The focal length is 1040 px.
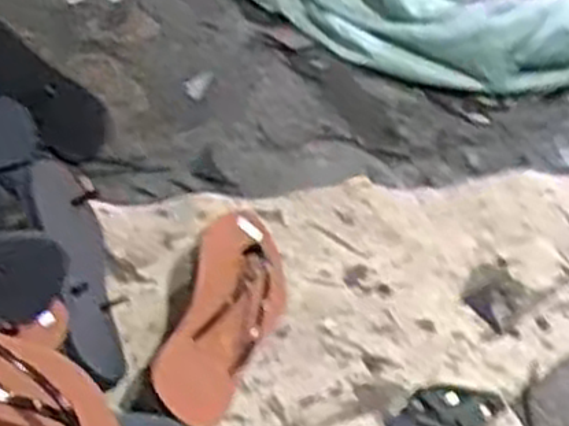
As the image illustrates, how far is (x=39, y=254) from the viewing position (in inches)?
28.73

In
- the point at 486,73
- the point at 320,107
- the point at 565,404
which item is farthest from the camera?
the point at 486,73

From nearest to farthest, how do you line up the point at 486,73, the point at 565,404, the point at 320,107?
the point at 565,404 < the point at 320,107 < the point at 486,73

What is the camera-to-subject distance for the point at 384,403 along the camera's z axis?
0.860 metres

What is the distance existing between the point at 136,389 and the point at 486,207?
42.8 centimetres

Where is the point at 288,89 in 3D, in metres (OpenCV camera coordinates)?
(0.003, -0.142, 1.224)

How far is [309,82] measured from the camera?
1259 mm

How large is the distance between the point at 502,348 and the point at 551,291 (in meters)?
0.103

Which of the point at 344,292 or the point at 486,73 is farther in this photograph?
the point at 486,73

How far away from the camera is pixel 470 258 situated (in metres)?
1.029

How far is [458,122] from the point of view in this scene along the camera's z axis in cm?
124.1

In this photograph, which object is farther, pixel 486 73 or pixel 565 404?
pixel 486 73

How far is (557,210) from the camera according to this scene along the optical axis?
110.1 cm

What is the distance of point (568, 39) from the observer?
1.345 m

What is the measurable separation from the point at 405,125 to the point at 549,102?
0.714ft

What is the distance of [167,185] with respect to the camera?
1056 millimetres

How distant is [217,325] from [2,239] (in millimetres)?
209

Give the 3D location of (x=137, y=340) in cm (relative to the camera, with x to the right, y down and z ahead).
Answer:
(-12.9, 11.2, 90.3)

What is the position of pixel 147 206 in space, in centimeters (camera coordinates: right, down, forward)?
(-13.5, -0.6, 102.3)

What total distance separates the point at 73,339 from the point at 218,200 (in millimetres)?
253

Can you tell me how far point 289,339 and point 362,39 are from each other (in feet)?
1.770

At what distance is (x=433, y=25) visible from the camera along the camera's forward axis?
4.374 feet
